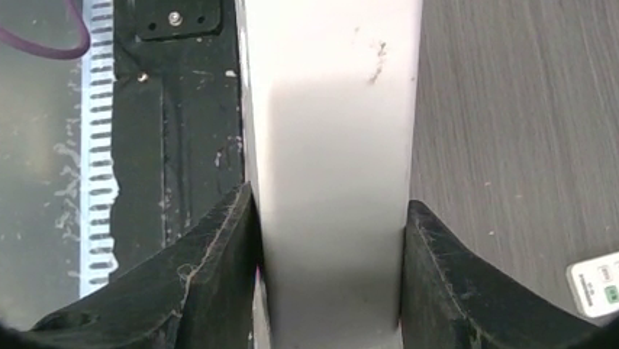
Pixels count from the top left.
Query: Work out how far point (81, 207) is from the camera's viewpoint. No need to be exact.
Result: 49 cm.
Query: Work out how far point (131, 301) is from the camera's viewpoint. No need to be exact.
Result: 8 cm.
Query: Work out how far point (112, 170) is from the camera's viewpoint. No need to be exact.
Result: 49 cm.
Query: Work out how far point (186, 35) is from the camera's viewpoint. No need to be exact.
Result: 49 cm.
